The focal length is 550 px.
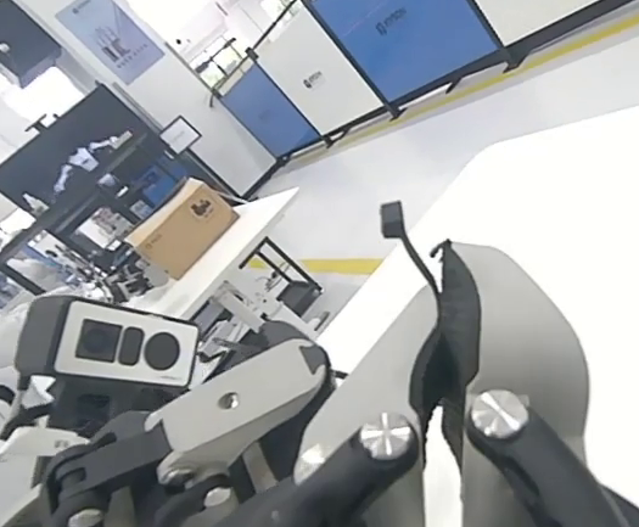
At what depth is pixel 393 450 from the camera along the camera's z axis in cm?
8.1

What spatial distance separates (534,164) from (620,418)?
0.325 m

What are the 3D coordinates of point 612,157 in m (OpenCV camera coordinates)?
(0.253, -0.094, 0.423)

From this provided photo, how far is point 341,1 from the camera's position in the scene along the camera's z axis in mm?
3341

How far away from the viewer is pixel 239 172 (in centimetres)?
435.9

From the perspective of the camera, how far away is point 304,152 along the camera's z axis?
480.3 centimetres

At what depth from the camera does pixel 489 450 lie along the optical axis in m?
0.079

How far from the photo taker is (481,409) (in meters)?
0.085

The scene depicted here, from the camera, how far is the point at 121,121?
3503mm

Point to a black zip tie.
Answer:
[409,247]

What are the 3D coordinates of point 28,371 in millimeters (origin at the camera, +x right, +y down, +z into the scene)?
(-108, 44, 260)

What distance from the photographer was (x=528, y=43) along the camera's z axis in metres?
2.646

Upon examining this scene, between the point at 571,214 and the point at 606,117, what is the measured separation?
13.6 cm

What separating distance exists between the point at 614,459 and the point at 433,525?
0.387 feet
